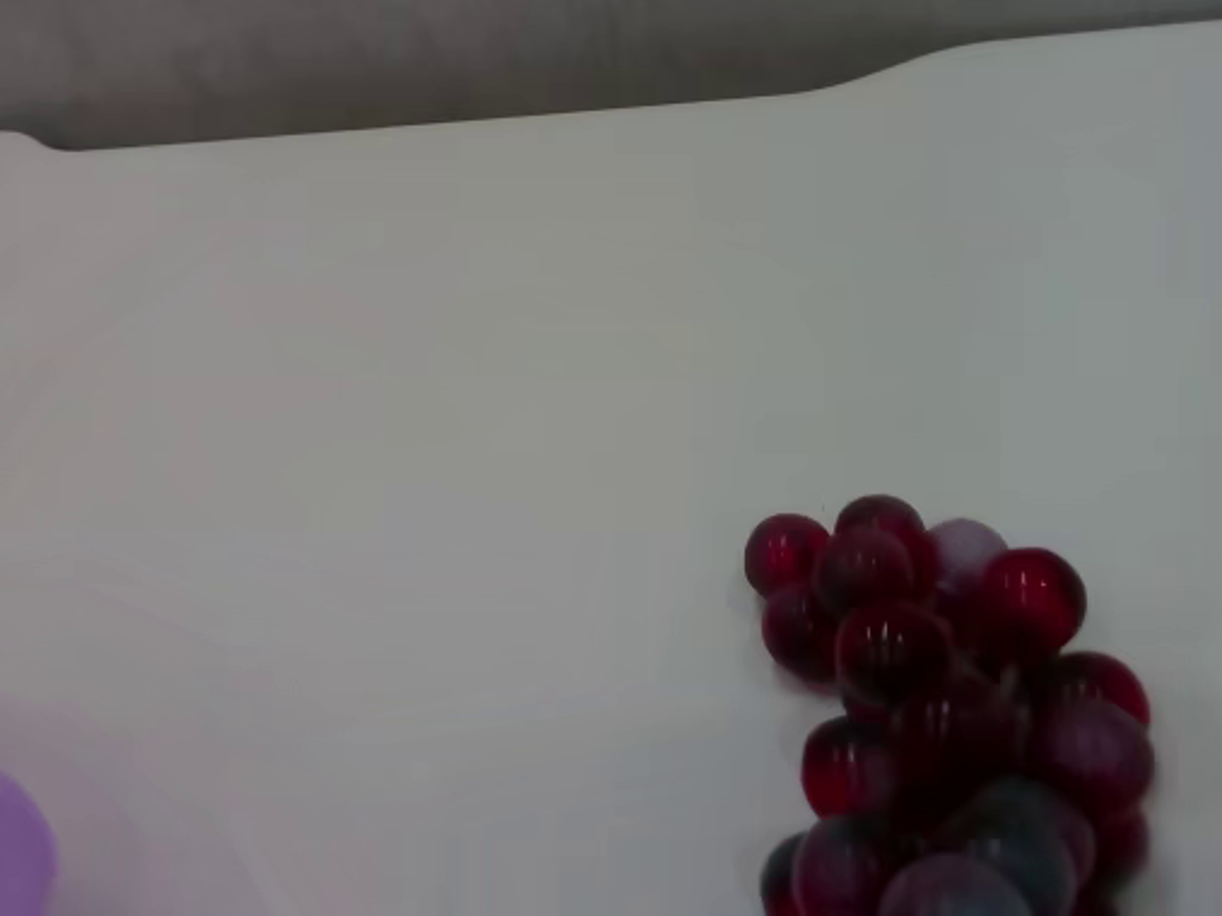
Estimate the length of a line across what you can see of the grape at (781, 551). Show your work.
Actual span ≈ 1.9 cm
Edges: (759, 593), (800, 517)
Apparent span = √((800 - 759)² + (593 - 517)²) = 86 px
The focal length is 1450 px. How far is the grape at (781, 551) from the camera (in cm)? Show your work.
Depth = focal length × actual span / apparent span = 1450 × 1.9 / 86 = 32.0 cm
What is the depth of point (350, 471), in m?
0.399
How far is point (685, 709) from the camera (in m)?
0.301
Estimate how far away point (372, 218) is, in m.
0.520
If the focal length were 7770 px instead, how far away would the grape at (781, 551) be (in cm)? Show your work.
Depth = focal length × actual span / apparent span = 7770 × 1.9 / 86 = 171.7 cm
